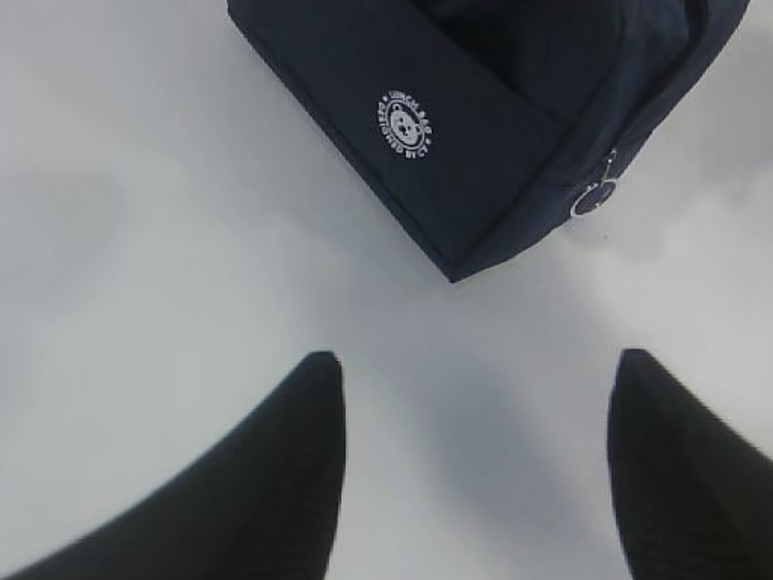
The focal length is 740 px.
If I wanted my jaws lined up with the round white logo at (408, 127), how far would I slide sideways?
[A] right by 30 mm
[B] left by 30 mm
B
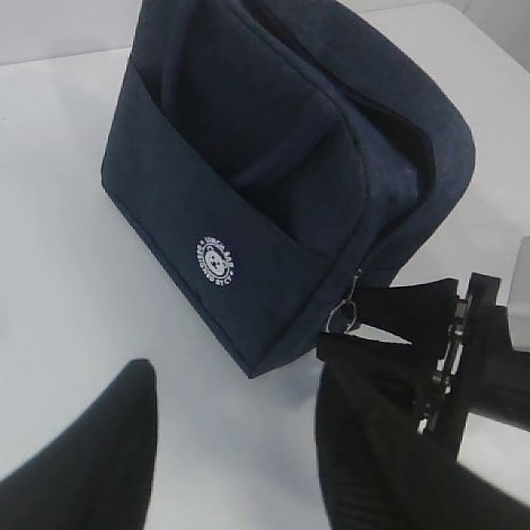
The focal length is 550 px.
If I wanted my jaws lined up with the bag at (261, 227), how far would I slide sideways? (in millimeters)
Right by 16 mm
